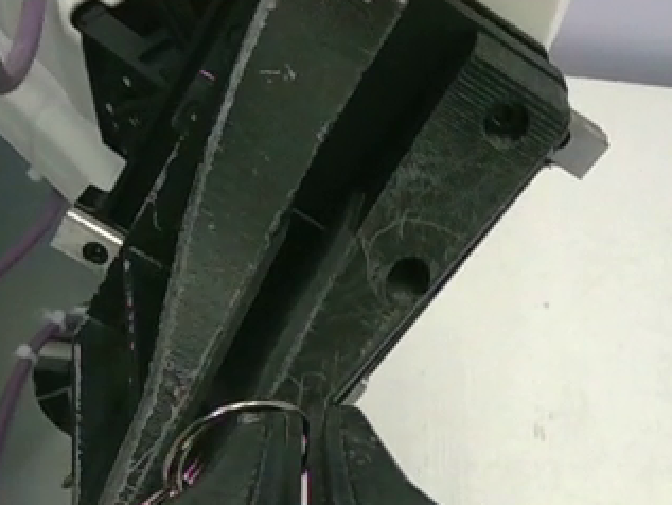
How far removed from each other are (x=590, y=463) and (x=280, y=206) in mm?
410

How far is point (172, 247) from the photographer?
186mm

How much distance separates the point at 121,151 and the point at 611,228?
15.09 inches

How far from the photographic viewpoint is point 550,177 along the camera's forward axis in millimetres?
632

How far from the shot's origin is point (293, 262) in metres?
0.166

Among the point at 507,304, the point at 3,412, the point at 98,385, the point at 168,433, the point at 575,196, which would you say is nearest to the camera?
the point at 168,433

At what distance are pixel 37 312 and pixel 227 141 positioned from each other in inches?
16.24

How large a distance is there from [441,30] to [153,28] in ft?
0.559

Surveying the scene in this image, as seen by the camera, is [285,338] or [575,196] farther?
[575,196]

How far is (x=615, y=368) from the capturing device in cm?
55.4

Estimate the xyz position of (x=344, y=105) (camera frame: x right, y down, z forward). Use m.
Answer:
(0.001, -0.025, 0.158)

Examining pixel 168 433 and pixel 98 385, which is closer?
pixel 168 433

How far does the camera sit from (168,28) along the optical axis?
0.286 m

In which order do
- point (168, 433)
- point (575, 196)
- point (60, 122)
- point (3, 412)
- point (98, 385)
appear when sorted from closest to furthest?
1. point (168, 433)
2. point (98, 385)
3. point (60, 122)
4. point (3, 412)
5. point (575, 196)

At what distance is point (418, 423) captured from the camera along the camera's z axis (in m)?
0.521

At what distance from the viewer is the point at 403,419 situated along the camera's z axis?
0.521m

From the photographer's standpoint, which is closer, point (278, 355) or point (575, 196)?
point (278, 355)

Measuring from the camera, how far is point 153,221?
18.7cm

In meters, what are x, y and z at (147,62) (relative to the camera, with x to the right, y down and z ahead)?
(-0.061, -0.061, 0.301)

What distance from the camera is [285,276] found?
0.165 m

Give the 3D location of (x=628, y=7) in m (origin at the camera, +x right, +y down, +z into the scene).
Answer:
(0.206, -0.172, 0.661)

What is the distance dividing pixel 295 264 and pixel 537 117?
4.9 centimetres

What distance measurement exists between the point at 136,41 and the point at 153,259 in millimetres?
140
